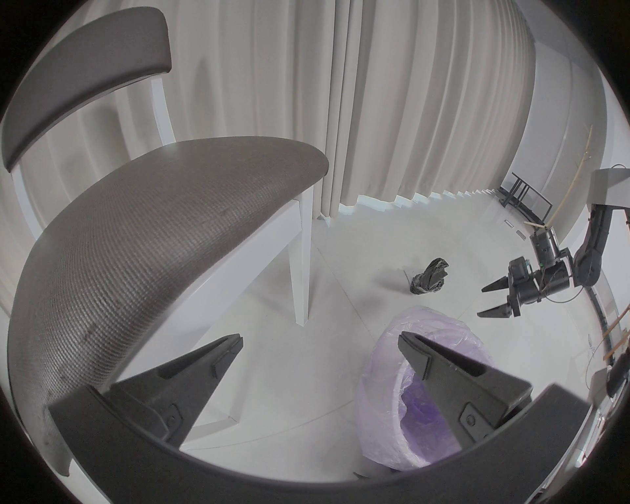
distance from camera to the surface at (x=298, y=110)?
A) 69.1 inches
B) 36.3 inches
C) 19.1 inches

C)

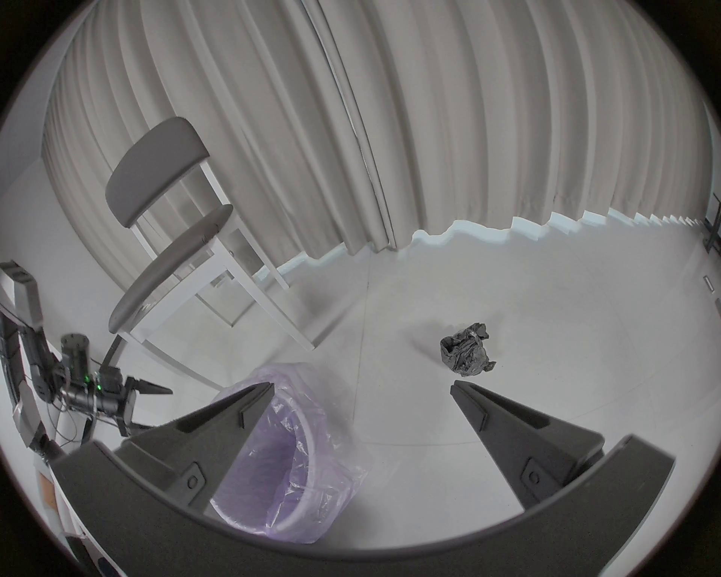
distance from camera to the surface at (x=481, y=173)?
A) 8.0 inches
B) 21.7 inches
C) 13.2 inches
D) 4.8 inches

B)

